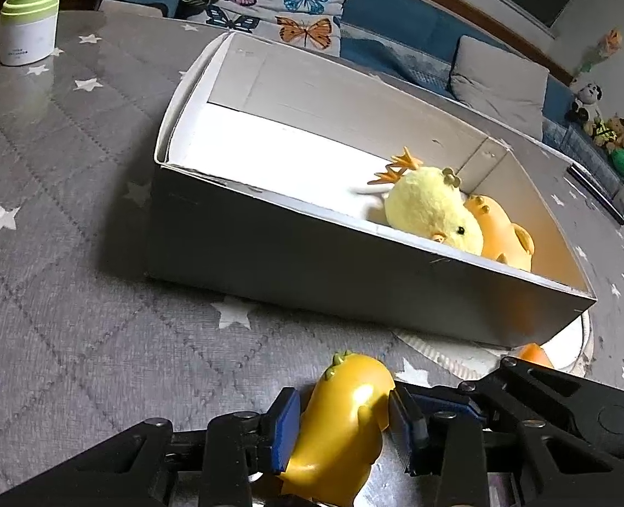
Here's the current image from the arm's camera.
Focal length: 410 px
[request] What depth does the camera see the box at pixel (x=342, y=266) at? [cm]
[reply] approximately 18.5 centimetres
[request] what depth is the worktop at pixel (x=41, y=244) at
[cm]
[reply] approximately 18.4 centimetres
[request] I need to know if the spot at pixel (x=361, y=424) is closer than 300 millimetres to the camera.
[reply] yes
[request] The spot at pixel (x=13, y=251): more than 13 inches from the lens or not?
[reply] no
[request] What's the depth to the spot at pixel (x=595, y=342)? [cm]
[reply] approximately 31.6 centimetres
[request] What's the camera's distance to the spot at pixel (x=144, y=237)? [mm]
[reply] approximately 212 millimetres
